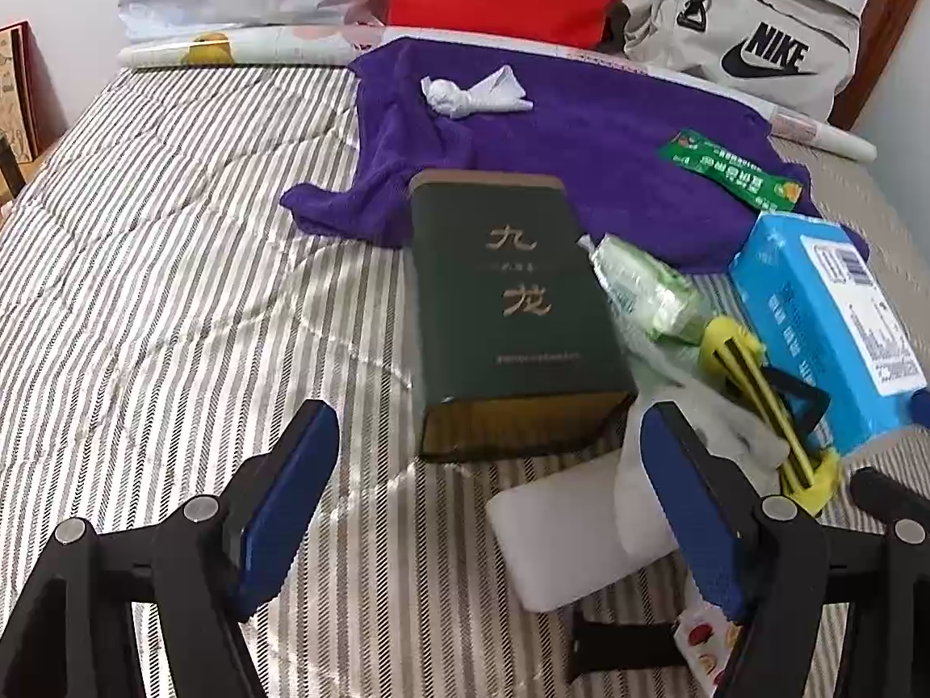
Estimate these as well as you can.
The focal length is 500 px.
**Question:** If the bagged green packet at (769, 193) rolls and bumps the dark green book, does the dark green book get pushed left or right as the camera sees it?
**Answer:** left

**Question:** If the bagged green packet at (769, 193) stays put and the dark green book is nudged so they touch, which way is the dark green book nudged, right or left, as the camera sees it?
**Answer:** right

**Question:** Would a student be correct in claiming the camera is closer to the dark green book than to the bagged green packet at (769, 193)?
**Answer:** yes

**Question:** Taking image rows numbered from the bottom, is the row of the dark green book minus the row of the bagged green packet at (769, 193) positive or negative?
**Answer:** negative

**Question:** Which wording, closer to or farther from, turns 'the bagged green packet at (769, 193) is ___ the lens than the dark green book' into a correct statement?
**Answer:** farther from

